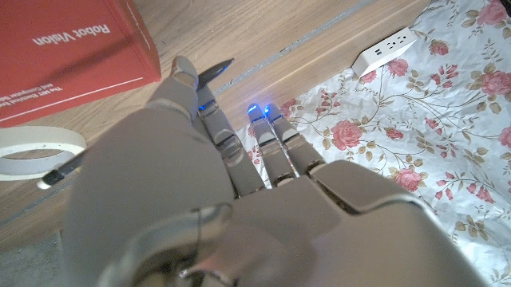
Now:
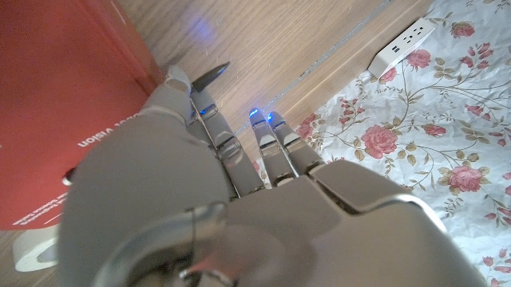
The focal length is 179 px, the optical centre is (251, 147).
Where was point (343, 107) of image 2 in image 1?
[322, 98]
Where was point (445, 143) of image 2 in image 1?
[400, 146]
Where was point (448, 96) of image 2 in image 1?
[413, 106]
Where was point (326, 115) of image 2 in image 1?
[306, 102]
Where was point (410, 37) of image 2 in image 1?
[393, 44]
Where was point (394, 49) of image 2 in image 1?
[376, 52]
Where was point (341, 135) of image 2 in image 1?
[314, 123]
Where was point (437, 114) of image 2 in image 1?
[400, 120]
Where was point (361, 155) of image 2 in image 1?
[327, 144]
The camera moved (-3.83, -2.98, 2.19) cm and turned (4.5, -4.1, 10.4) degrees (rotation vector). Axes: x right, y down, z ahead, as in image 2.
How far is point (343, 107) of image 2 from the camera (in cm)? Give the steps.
Match in image 1: (322, 98)
Lens distortion: small
With the camera's turn undone = (322, 98) rotated by (-4.5, 4.1, -10.4) degrees = (327, 98)
Shift in x = 327 - 343 = -16 px
Pixels from centre = 327 - 251 = 76 px
Depth = (focal length * move right - pixels from centre * move ahead) / shift = (179 * (-3.83) - 76 * 2.19) / (-16) = (-685.57 - 166.44) / (-16) = -852.01 / (-16) = 53.3 cm
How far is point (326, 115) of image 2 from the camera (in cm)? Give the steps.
Match in image 1: (306, 102)
Lens distortion: small
With the camera's turn undone = (306, 102) rotated by (-4.5, 4.1, -10.4) degrees = (311, 105)
Shift in x = 311 - 326 = -15 px
Pixels from centre = 311 - 251 = 60 px
Depth = (focal length * move right - pixels from centre * move ahead) / shift = (179 * (-3.83) - 60 * 2.19) / (-15) = (-685.57 - 131.4) / (-15) = -816.97 / (-15) = 54.5 cm
